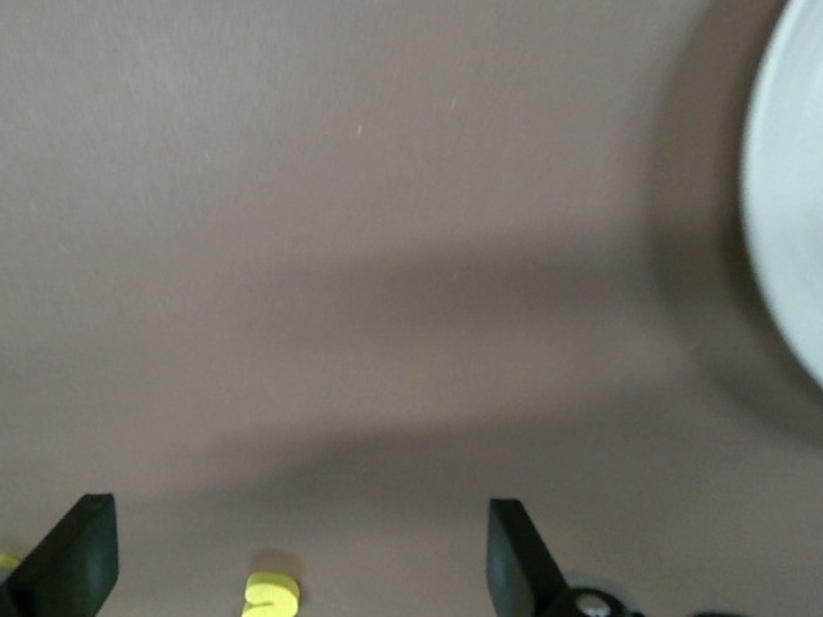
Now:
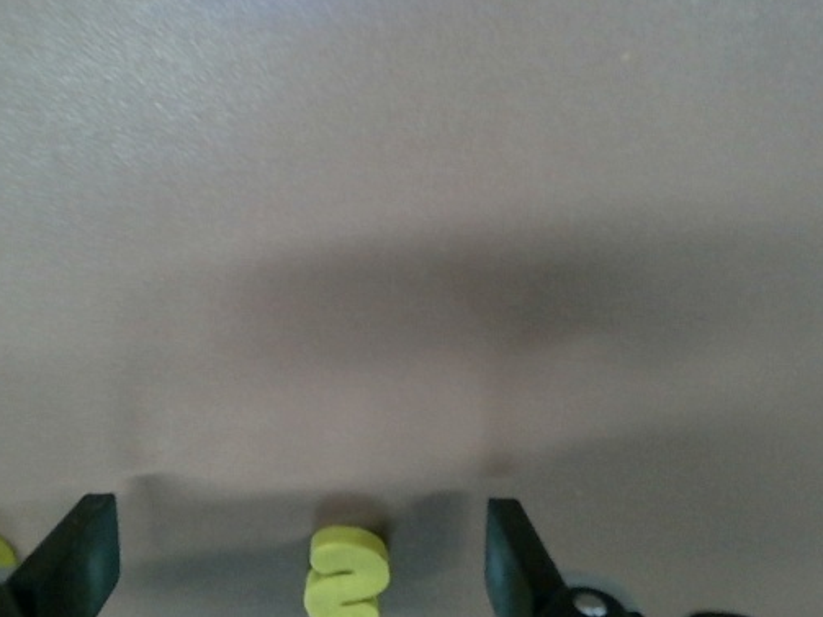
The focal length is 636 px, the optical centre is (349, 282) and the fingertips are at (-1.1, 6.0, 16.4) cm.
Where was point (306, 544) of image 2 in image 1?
[243, 582]
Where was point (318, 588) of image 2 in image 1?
[250, 614]
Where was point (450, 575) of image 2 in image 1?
[341, 607]
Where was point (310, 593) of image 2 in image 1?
[244, 616]
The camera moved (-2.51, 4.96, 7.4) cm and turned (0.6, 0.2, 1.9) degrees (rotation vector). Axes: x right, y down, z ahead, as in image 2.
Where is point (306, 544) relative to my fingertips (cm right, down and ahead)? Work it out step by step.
Same point in image 1: (243, 582)
Lens distortion: small
With the camera's turn undone = (243, 582) rotated by (-0.6, -0.2, -1.9) degrees = (250, 594)
Parallax in x = 250 - 306 = -56 px
Pixels from centre = 250 - 349 = -99 px
Depth = (focal length × move right - pixels from centre × move ahead) / parallax = (636 × (-2.51) - (-99) × 7.4) / (-56) = (-1596.36 - (-732.6)) / (-56) = -863.76 / (-56) = 15.4 cm
Right of the camera = (x - centre x) × depth / focal length = (306 - 349) × 15.4 / 636 = -1.0 cm
Down from the camera = (y - centre y) × depth / focal length = (544 - 282) × 15.4 / 636 = 6.3 cm
From the fingertips = (right, down, depth) - fingertips = (-1.0, 6.3, 15.4) - (-1.1, 6.0, 16.4) = (0.1, 0.3, -1.0) cm
Would closing now pinch that exact spot? yes
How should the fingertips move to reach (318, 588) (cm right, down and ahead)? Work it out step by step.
Same point in image 1: (250, 614)
Lens distortion: small
With the camera's turn undone = (250, 614) rotated by (-0.6, -0.2, -1.9) degrees = (258, 626)
Parallax in x = 258 - 318 = -60 px
Pixels from centre = 258 - 349 = -91 px
Depth = (focal length × move right - pixels from centre × move ahead) / parallax = (636 × (-2.51) - (-91) × 7.4) / (-60) = (-1596.36 - (-673.4)) / (-60) = -922.96 / (-60) = 15.4 cm
Right of the camera = (x - centre x) × depth / focal length = (318 - 349) × 15.4 / 636 = -0.8 cm
Down from the camera = (y - centre y) × depth / focal length = (588 - 282) × 15.4 / 636 = 7.4 cm
From the fingertips = (right, down, depth) - fingertips = (-0.8, 7.4, 15.4) - (-1.1, 6.0, 16.4) = (0.3, 1.4, -1.0) cm
Would closing now pinch that exact spot? maybe
